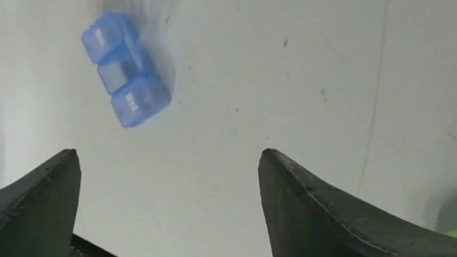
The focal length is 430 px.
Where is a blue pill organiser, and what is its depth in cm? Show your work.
Pixel: (116, 49)
Endpoints: (99, 16), (149, 117)
Apparent span = √((149 - 99)² + (117 - 16)²) = 113 px
Actual span ≈ 8.7 cm
Depth = focal length × actual span / apparent span = 430 × 8.7 / 113 = 33.1 cm
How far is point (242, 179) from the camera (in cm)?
30.7
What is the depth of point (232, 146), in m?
0.308
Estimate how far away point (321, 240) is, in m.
0.088
